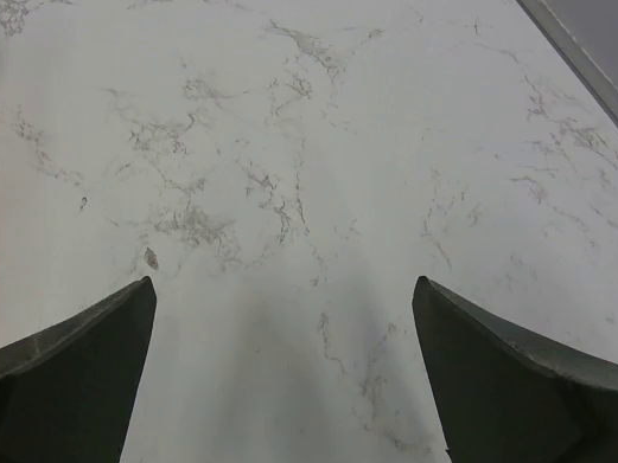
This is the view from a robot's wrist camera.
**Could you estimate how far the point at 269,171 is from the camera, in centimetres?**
25.9 cm

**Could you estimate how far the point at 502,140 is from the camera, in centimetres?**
27.4 cm

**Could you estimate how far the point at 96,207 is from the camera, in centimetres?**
24.4 cm

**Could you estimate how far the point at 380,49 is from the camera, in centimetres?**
31.4 cm

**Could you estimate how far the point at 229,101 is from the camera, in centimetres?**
28.7 cm

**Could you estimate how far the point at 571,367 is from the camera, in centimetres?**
8.1 cm

